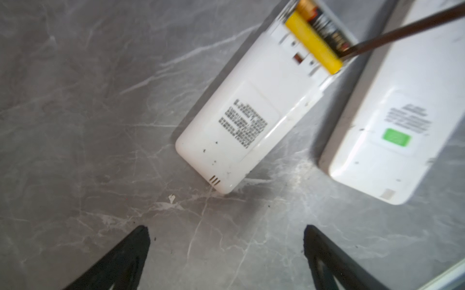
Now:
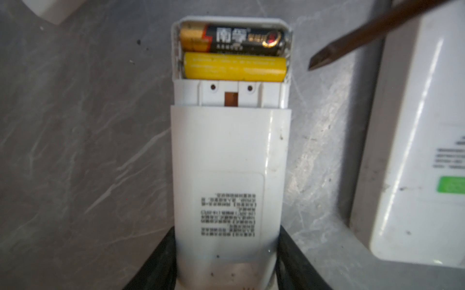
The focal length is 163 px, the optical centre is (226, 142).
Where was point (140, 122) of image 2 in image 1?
[192, 33]
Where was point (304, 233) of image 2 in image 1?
[285, 160]
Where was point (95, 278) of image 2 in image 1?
[108, 152]
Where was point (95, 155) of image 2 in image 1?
[146, 47]
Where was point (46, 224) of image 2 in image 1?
[83, 93]
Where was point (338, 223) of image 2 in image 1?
[311, 159]
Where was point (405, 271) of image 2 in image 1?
[345, 209]
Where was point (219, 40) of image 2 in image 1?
moved
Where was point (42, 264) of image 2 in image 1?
[66, 127]
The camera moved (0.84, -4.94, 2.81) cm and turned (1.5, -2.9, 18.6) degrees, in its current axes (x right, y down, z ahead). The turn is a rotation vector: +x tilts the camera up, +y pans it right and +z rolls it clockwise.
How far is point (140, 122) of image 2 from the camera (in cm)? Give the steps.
Same point in image 1: (192, 33)
Lens distortion: small, but non-square pixels can throw off triangulation
Depth by eye ≈ 9.2 cm
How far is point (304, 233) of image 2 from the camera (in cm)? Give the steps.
Same point in image 1: (285, 160)
Lens distortion: small, but non-square pixels can throw off triangulation
Depth by eye ≈ 9.4 cm
